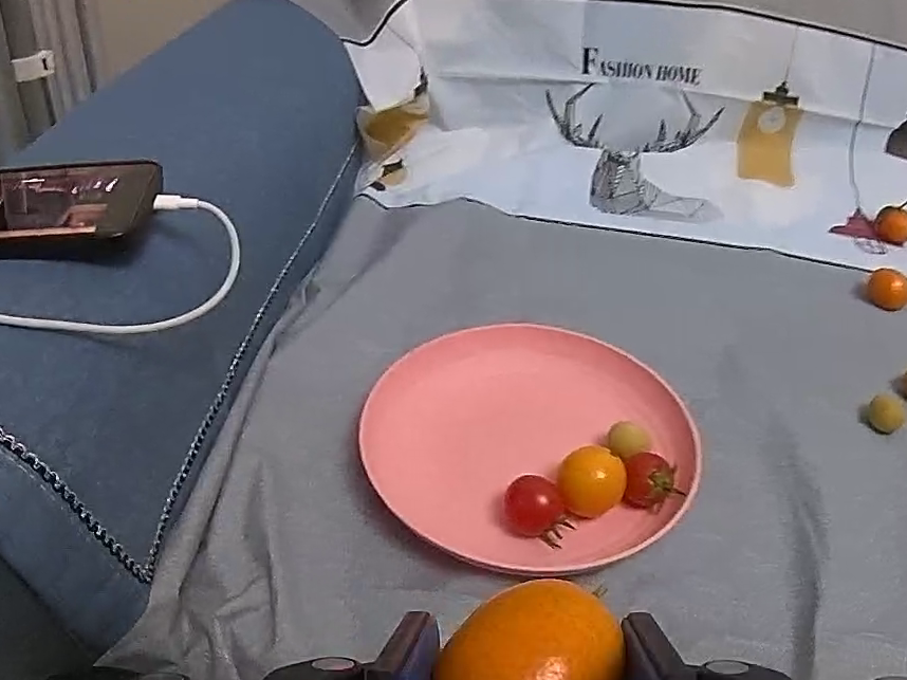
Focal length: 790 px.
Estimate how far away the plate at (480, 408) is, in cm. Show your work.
Physical size ≈ 19.8 cm
Edges: (361, 449), (700, 449)
Size in pixels = 700 - 361 = 339 px
Depth = focal length * physical size / size in pixels = 790 * 19.8 / 339 = 46.1 cm
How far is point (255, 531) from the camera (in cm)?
40.1
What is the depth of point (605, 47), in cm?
71.3
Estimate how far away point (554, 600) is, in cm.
13.6
